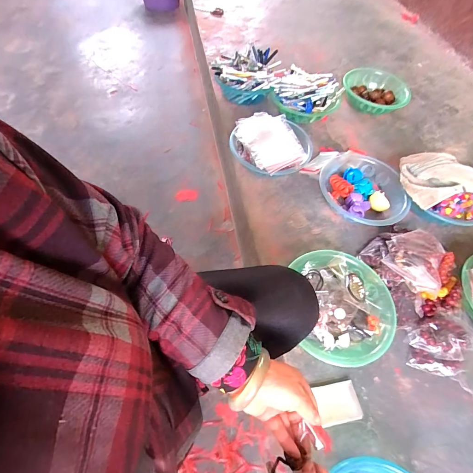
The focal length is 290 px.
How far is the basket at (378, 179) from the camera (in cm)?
81.1
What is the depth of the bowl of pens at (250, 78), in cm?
104.7
